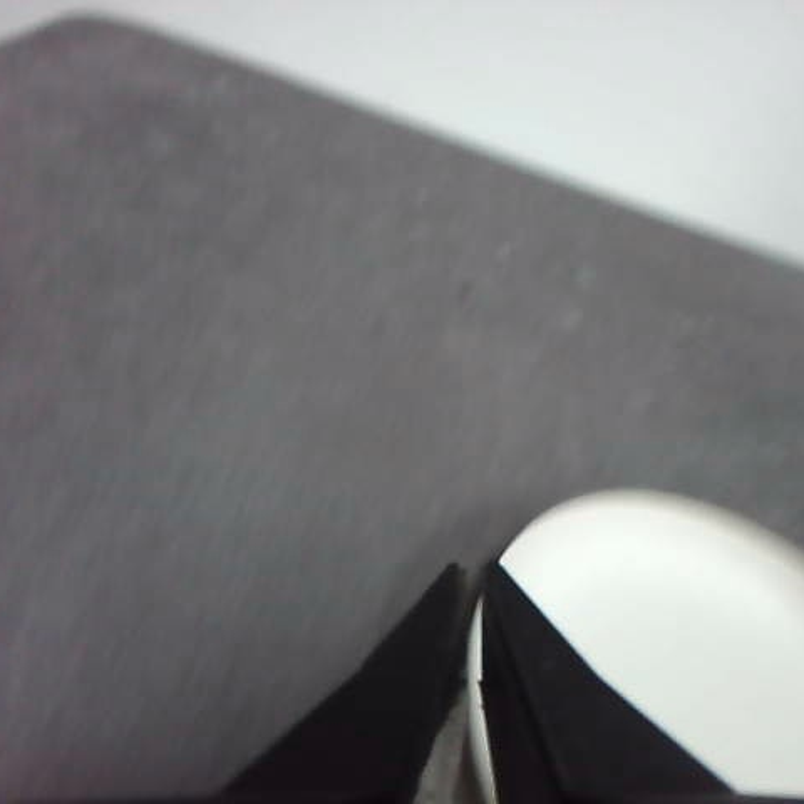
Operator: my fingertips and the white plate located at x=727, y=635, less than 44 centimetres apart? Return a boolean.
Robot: true
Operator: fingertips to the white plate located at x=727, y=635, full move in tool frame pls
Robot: 10.6 centimetres right, 13.4 centimetres down, 16.3 centimetres forward
